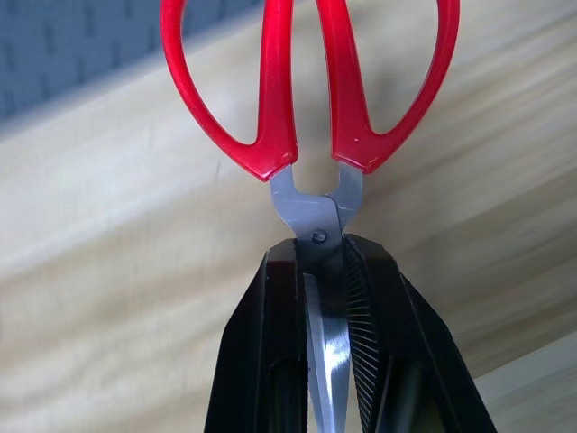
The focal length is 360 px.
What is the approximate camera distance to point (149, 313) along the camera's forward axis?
176 millimetres

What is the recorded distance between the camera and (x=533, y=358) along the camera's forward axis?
5.54 inches

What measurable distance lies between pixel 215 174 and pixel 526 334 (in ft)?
0.543

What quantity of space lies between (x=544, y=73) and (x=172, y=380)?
24.3 centimetres

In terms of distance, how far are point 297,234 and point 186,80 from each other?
52 mm

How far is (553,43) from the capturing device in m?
0.189

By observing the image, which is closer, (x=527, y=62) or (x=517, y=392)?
(x=517, y=392)

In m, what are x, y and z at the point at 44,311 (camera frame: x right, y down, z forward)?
(-0.127, 0.050, 0.187)

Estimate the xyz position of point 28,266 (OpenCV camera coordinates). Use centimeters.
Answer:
(-14.4, 2.8, 19.8)

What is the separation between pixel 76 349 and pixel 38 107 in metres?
0.174

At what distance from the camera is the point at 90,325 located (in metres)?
0.179

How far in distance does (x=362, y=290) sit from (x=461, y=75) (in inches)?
6.74

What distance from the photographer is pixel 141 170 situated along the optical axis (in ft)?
0.686

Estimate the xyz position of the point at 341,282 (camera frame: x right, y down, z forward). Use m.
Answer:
(0.015, 0.017, 0.095)

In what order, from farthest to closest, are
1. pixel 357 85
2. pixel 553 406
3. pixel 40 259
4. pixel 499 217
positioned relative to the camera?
pixel 40 259 → pixel 499 217 → pixel 553 406 → pixel 357 85

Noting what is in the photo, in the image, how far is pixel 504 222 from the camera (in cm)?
16.1

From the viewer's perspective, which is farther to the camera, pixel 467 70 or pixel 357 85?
pixel 467 70

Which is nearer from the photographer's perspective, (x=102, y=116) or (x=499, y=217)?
(x=499, y=217)

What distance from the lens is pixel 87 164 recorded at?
21.9 centimetres

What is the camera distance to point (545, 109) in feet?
0.579

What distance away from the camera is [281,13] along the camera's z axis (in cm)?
9.2

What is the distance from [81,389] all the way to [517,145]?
242 millimetres

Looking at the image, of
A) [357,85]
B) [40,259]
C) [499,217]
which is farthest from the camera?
[40,259]
